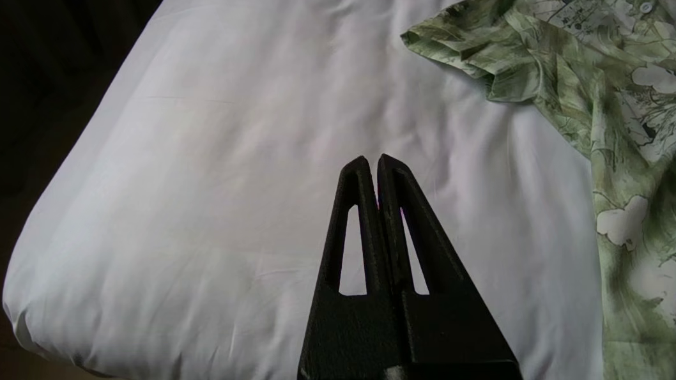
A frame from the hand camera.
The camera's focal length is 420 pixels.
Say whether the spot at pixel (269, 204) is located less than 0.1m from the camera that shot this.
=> no
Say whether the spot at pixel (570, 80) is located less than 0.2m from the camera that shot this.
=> no
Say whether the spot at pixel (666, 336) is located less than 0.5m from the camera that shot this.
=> yes
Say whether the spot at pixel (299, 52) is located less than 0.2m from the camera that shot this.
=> no
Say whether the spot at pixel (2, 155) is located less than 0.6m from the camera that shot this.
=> no
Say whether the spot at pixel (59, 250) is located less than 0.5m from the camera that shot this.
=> yes
